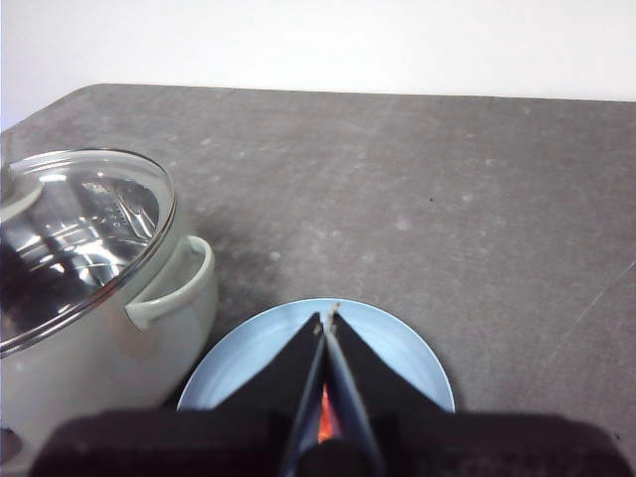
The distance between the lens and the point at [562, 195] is 51 cm.
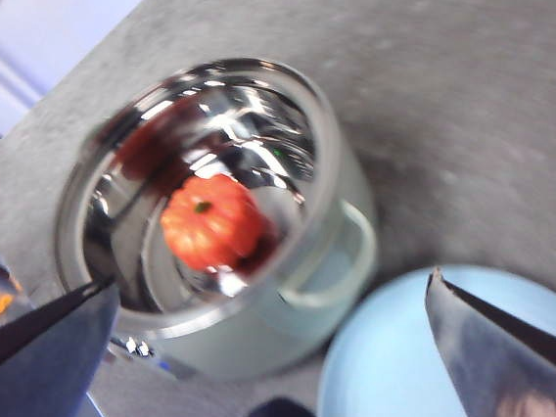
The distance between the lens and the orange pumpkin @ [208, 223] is 34 cm.
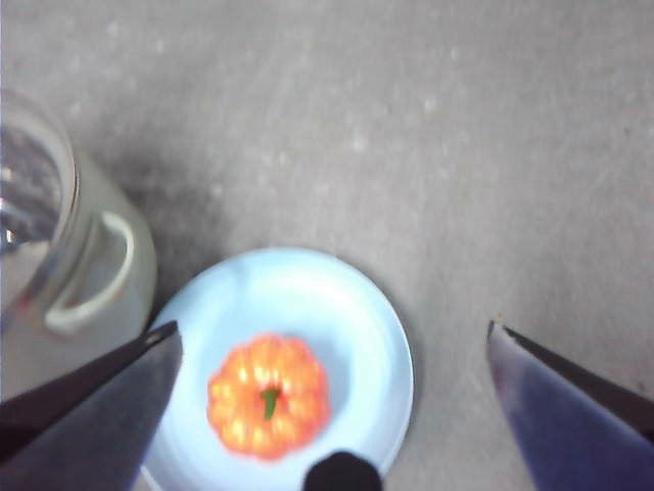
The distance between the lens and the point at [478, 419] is 33 cm.
